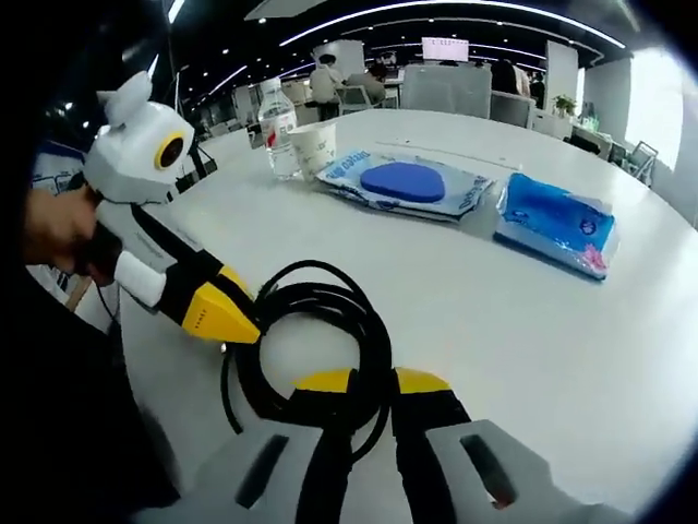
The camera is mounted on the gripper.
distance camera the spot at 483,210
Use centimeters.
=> 24.3 cm
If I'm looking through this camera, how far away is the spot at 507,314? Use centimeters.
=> 14.8 cm
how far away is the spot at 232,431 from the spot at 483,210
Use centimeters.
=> 32.0 cm
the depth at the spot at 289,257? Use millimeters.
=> 221 mm
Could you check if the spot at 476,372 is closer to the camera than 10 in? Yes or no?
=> yes
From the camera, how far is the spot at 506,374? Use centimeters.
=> 11.8 cm
